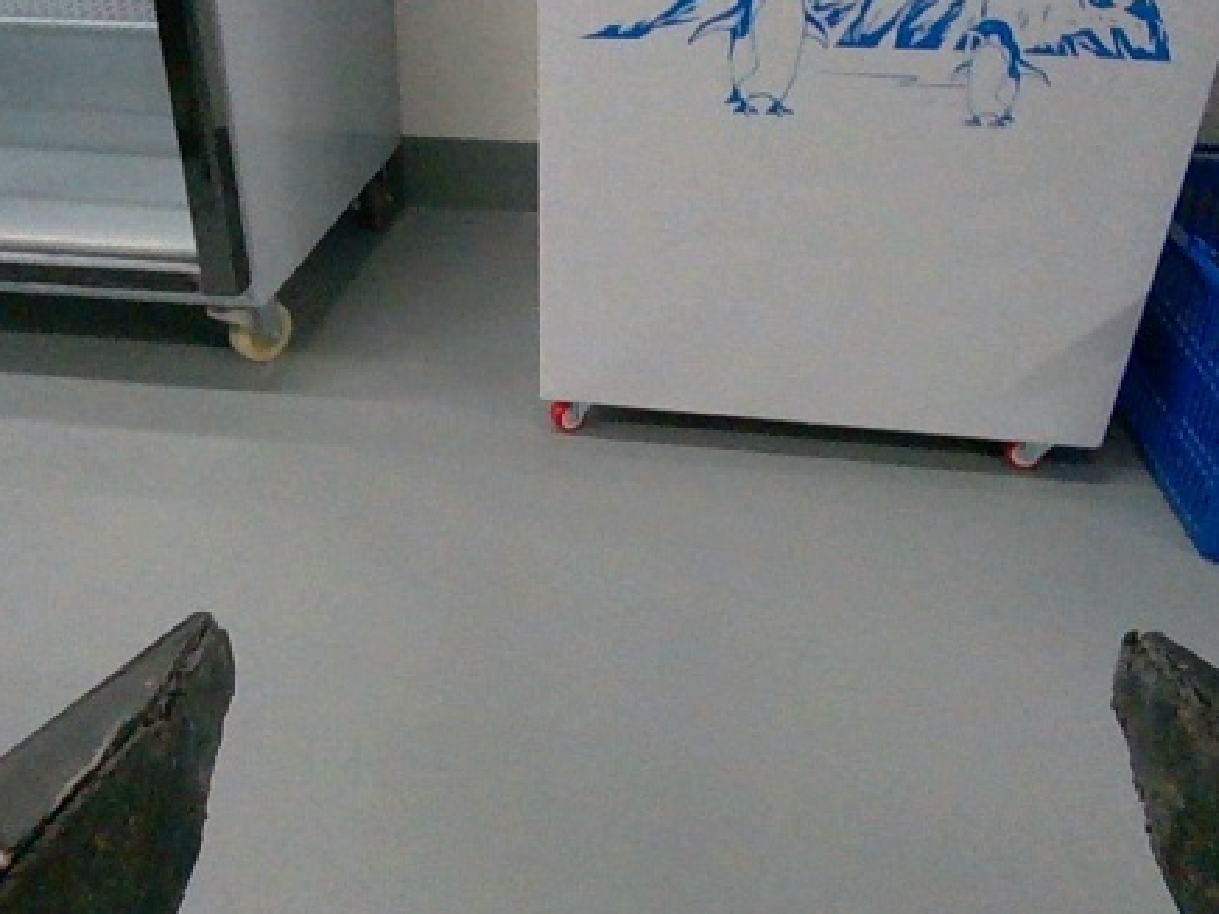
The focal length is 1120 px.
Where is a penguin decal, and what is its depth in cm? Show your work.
Pixel: (993, 71)
Endpoints: (964, 40), (1012, 105)
Span in pixels = √((1012 - 964)² + (105 - 40)²) = 81 px
True span ≈ 5.8 cm
Distance from the camera = focal length · true span / span in pixels = 1120 · 5.8 / 81 = 80.2 cm
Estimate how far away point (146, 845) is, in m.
0.084
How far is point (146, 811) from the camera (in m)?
0.083
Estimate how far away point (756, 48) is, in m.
0.805
